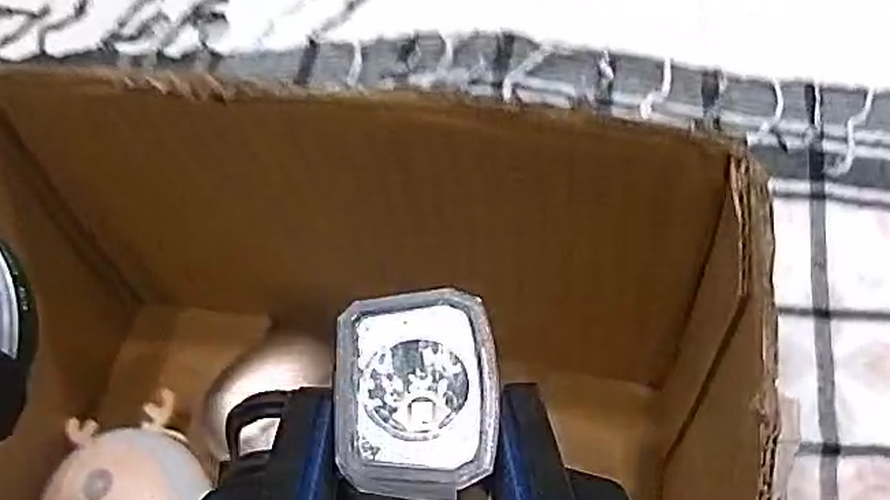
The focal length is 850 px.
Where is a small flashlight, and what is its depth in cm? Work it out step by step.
Location: (413, 362)
Edges: (335, 423), (496, 423)
Apparent span = 496 - 335 = 161 px
Physical span ≈ 2.1 cm
Depth = focal length * physical span / apparent span = 850 * 2.1 / 161 = 11.1 cm
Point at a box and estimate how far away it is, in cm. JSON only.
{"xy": [171, 213], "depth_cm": 27.9}
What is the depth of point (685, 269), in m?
0.232
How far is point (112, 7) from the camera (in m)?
0.499
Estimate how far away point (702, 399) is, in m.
0.220
